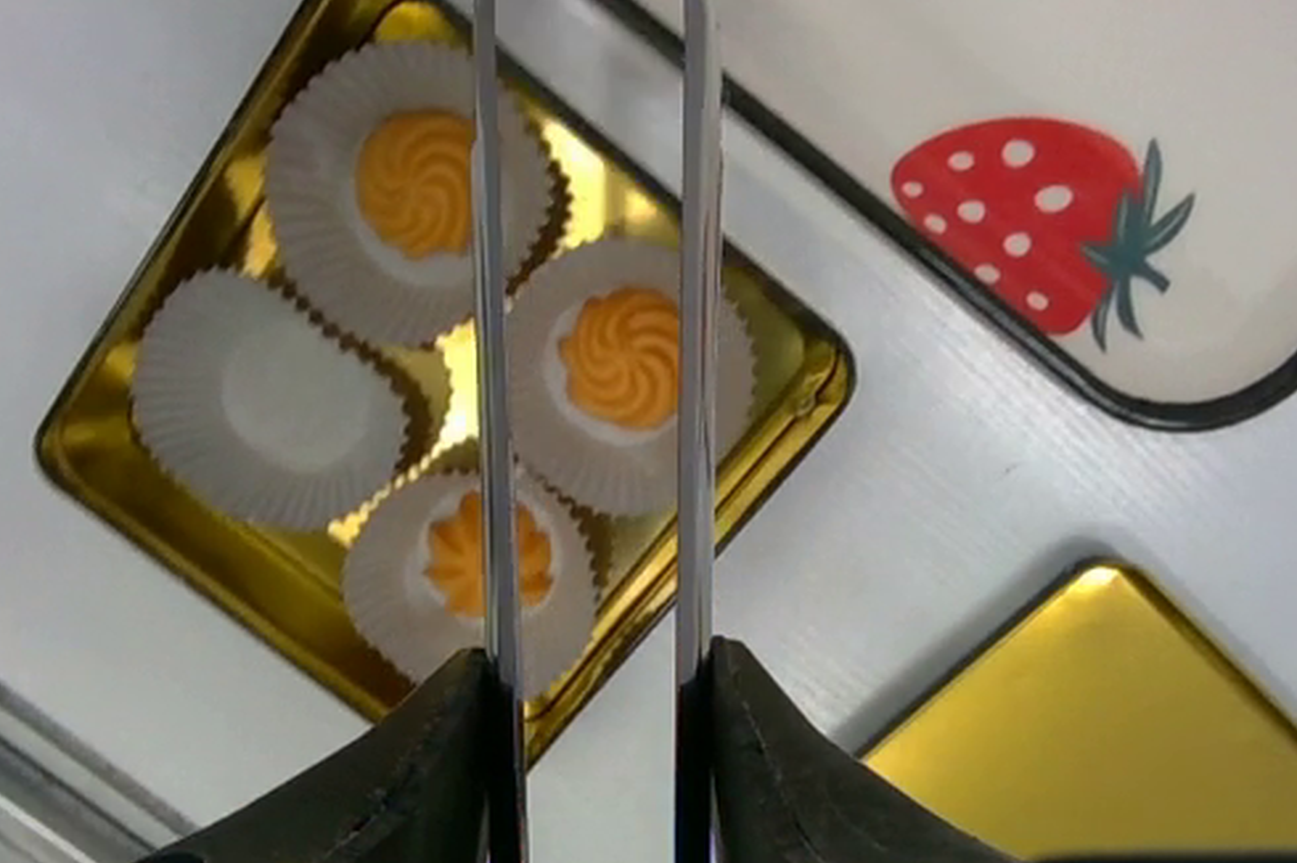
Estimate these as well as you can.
**In a selfie-style mirrored version of this photo, is the rectangular gold-lined tin at (273, 581) on the right side?**
yes

**If the photo were flipped vertically, which side would the rectangular gold-lined tin at (273, 581) be on, left or right?**
left

